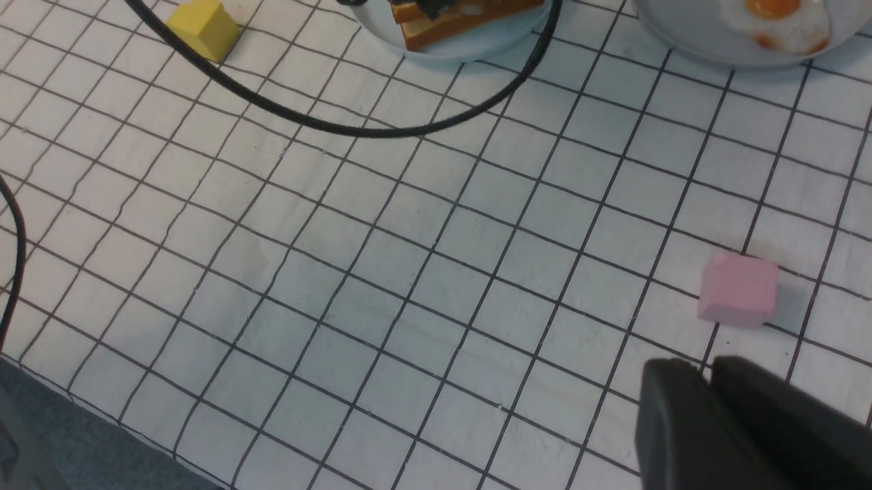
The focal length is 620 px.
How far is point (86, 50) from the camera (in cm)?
55.8
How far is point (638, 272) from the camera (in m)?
0.417
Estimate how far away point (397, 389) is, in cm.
41.2
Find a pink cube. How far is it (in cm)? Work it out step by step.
Position in the image: (740, 278)
Opposite edges: (733, 325), (745, 256)
Apparent size = sqrt((745 - 733)**2 + (325 - 256)**2) = 70 px
Real size ~ 4.4 cm
Distance from the camera = focal length * real size / apparent size = 620 * 4.4 / 70 = 39.0 cm
